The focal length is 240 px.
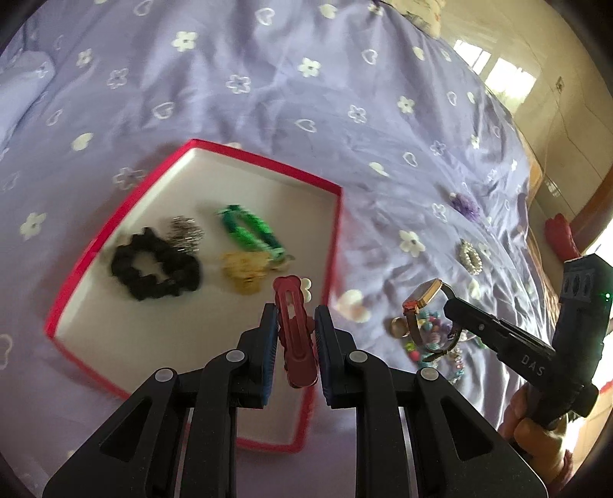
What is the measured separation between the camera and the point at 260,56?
0.309 m

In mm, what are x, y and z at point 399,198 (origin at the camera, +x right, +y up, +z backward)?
(165, 86, -345)

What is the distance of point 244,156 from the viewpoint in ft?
0.924

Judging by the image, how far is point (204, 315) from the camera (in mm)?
177

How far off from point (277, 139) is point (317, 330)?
1.037ft

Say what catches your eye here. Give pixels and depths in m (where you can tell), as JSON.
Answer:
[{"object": "dark red hair clip", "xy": [293, 326], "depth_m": 0.111}, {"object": "green bracelet", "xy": [249, 230]}, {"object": "black scrunchie", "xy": [153, 264], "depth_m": 0.181}, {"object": "red-rimmed white box", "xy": [192, 144], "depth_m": 0.268}]

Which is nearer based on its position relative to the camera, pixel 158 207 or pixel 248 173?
pixel 158 207

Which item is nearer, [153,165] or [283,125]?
[153,165]

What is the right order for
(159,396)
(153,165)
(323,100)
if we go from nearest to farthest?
(159,396) < (153,165) < (323,100)

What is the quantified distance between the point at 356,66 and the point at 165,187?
1.447 feet

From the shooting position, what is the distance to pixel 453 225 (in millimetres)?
375

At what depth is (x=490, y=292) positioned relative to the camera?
311 millimetres

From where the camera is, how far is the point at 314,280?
226 millimetres

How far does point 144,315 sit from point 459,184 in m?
0.697

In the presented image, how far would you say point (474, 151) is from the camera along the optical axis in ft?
1.546

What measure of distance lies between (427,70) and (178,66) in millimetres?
532

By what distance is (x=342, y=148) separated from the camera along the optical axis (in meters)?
0.363

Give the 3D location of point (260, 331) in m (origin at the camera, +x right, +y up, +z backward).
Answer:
(-0.015, -0.033, -0.095)
